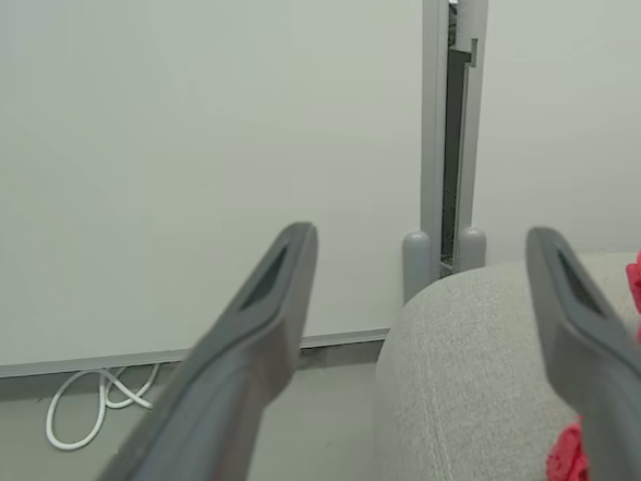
(1) From where this photo was taken, how far away is the point at (578, 24)? Give it in cm. Return JSON.
Solution: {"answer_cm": 60}
(2) Depth of the point at (239, 225) from the viewer? Give it in cm. Return JSON.
Solution: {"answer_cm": 73}
(3) So how far away from us is the point at (313, 444) in this picture? Give it in cm. Return JSON.
Solution: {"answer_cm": 75}
(4) Could you estimate how far the point at (439, 364) is from the camera? Give it in cm. Return JSON.
Solution: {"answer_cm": 36}
(5) What's the depth of the point at (585, 184) in this frame? Give it in cm. Return JSON.
Solution: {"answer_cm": 70}
(6) How far into the scene is the point at (158, 324), counting from the camera? Give it in cm. Return JSON.
Solution: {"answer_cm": 80}
